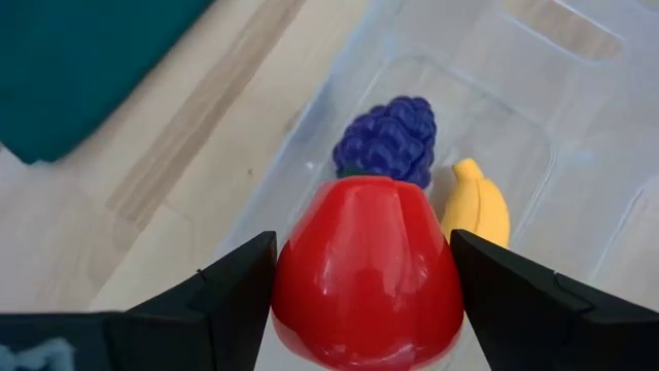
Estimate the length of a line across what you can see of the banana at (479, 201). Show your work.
Real span ≈ 2.7 cm
Edges: (448, 198), (506, 205)
Span in pixels = sqrt((506 - 448)^2 + (205 - 198)^2) = 58 px
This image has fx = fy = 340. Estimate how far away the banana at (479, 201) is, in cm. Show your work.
Distance = focal length * real span / span in pixels = 340 * 2.7 / 58 = 15.8 cm
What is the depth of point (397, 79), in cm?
20.0
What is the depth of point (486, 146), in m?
0.20
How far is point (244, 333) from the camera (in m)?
0.08
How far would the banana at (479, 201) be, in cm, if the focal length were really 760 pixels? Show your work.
Distance = focal length * real span / span in pixels = 760 * 2.7 / 58 = 35.4 cm
